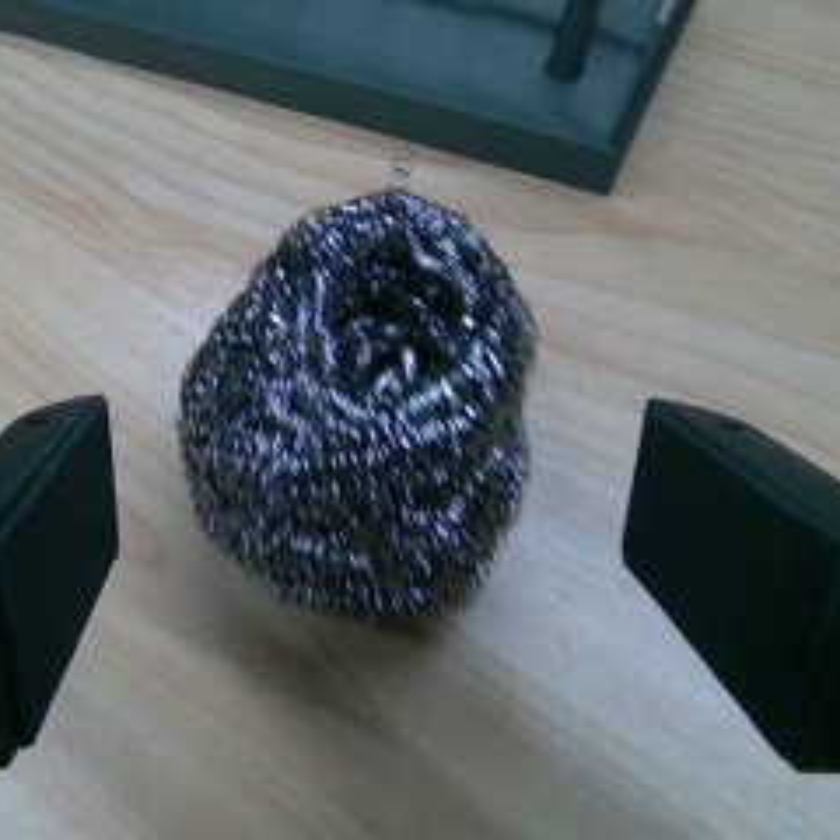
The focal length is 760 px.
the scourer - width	5 centimeters.
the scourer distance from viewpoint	10 centimeters.
